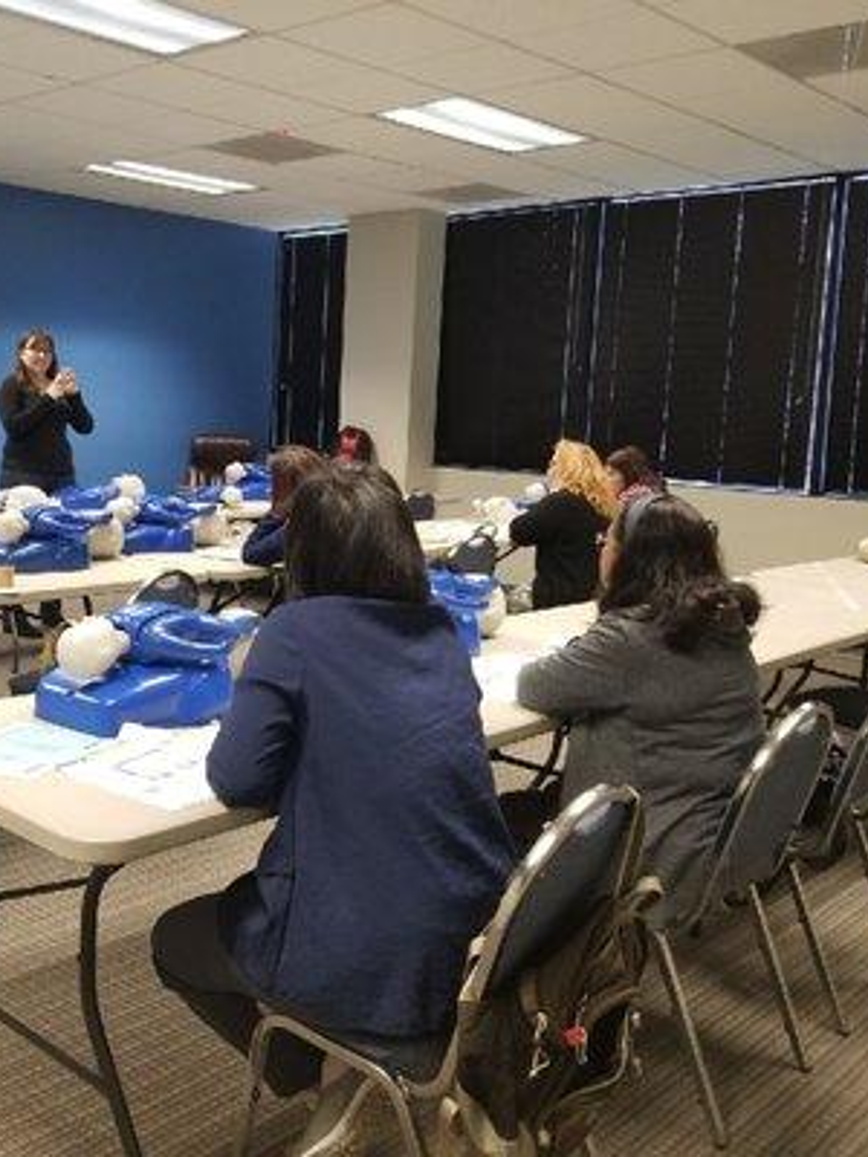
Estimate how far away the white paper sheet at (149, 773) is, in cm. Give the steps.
Edges: (62, 770), (206, 768)
Actual size: about 22.9 cm
Size in pixels = sqrt((206 - 62)^2 + (770 - 768)^2) = 144 px
Focal length: about 1220 px
Depth = focal length * actual size / size in pixels = 1220 * 22.9 / 144 = 194.0 cm
